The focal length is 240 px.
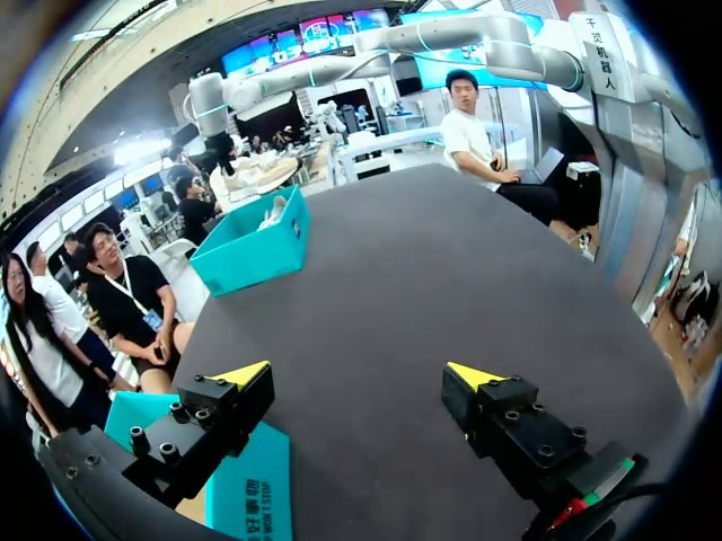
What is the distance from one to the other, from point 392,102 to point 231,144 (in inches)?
253.43

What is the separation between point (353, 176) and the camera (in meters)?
2.080

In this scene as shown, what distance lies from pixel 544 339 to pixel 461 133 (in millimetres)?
1183

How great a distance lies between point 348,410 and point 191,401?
0.274m

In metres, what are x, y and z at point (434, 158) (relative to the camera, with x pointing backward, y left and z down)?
(-3.750, -1.371, -2.109)

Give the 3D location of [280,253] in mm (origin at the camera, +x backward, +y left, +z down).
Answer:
(-562, 191, -57)

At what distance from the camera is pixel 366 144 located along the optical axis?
1.931 m

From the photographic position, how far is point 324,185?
2535 millimetres

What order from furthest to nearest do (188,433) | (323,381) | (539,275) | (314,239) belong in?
1. (314,239)
2. (539,275)
3. (323,381)
4. (188,433)

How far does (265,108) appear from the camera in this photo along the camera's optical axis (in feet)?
17.333

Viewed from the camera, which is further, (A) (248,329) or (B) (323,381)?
(A) (248,329)

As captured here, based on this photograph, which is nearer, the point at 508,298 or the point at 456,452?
the point at 456,452

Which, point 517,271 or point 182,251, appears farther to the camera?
point 182,251

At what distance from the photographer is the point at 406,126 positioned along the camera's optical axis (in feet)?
16.876

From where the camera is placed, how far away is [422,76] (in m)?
1.151

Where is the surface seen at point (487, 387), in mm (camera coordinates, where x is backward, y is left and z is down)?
(-70, -46, 40)

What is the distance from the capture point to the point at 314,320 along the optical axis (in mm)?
447

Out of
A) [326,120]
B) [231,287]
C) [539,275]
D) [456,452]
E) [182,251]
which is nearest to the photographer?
[456,452]

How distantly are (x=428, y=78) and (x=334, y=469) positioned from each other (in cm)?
190.1

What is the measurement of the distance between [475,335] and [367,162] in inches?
146.45

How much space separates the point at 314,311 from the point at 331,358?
0.126 meters

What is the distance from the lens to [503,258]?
0.432 metres

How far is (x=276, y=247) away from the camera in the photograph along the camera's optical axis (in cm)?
55.1
